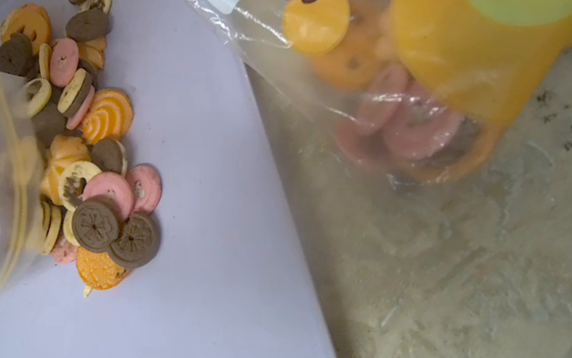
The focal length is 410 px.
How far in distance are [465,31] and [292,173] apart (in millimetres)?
92

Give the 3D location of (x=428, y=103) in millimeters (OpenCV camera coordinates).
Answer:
(50, -26, 168)

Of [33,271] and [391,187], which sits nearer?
[391,187]

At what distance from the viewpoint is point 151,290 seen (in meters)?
0.219

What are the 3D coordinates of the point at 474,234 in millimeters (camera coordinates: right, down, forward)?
(74, 21, 189)

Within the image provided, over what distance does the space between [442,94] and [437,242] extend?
0.060 m

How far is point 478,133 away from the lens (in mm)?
167

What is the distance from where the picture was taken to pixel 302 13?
0.183 metres

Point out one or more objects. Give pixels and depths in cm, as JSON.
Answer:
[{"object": "tray", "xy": [154, 356], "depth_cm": 20.9}, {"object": "cookies", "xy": [92, 134], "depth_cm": 24.5}]

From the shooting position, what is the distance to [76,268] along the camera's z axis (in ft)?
0.782

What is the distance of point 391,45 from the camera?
17.2 centimetres

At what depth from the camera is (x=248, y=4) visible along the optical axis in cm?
18.7

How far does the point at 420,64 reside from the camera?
0.553ft

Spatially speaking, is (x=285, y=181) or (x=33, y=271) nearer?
(x=285, y=181)

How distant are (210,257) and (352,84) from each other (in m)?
0.106

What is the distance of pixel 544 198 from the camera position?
186 mm

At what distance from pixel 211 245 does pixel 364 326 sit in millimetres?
81

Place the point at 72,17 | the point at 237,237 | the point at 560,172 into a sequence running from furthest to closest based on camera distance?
1. the point at 72,17
2. the point at 237,237
3. the point at 560,172
